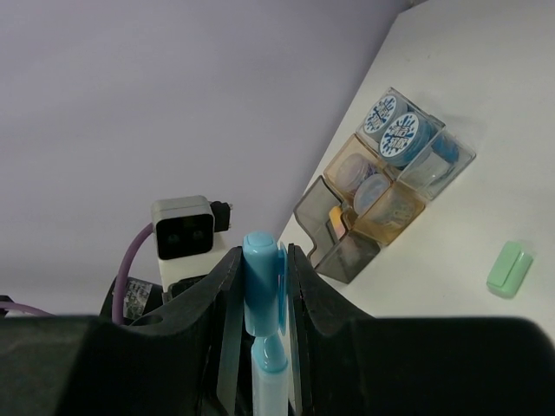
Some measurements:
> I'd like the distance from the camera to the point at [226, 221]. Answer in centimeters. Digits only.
26.3
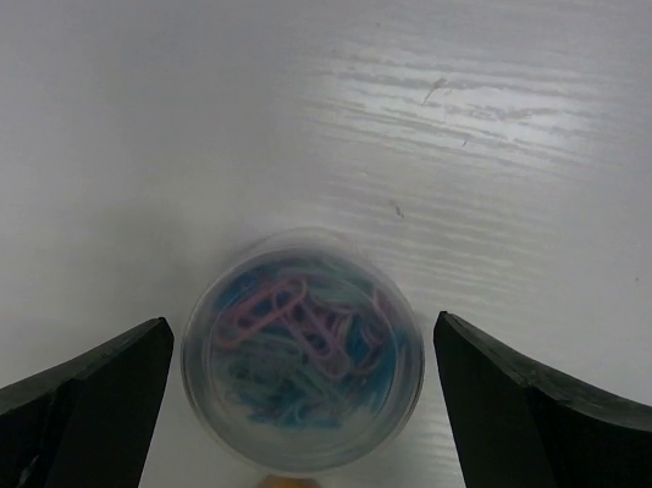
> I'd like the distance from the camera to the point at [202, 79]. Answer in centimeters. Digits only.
15.9
